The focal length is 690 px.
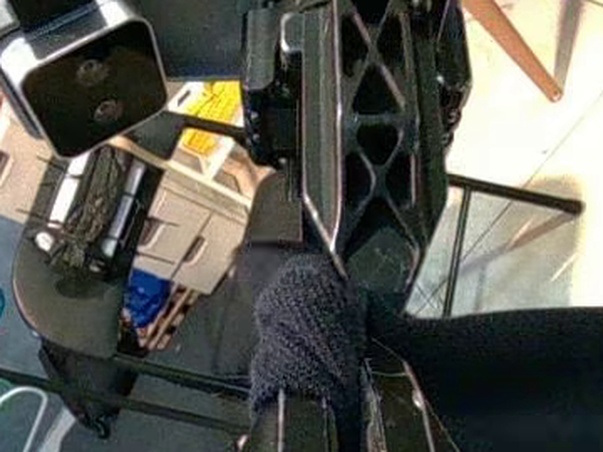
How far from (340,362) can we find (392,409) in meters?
0.011

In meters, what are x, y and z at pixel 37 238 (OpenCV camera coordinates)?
(-0.396, 0.019, 0.999)

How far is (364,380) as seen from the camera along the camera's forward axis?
8.6 centimetres

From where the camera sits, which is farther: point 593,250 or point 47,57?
point 593,250

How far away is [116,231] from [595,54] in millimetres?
845

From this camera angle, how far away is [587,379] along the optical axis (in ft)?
0.401

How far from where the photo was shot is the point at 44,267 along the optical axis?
1001 millimetres

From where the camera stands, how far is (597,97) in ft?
3.706

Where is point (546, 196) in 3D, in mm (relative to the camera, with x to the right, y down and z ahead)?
(381, -45, 1063)

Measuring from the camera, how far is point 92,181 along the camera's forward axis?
3.325ft

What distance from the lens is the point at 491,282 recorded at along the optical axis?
1.137 m

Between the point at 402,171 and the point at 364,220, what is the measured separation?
0.043ft

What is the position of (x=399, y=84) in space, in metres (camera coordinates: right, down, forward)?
(0.020, -0.028, 0.139)

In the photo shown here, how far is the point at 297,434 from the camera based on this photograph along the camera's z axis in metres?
0.077

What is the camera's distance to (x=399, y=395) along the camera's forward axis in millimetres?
82

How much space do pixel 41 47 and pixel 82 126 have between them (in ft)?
0.077

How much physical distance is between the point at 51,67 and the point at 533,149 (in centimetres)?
114.1

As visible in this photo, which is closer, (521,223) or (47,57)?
(47,57)

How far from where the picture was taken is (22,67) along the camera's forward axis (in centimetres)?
16.3
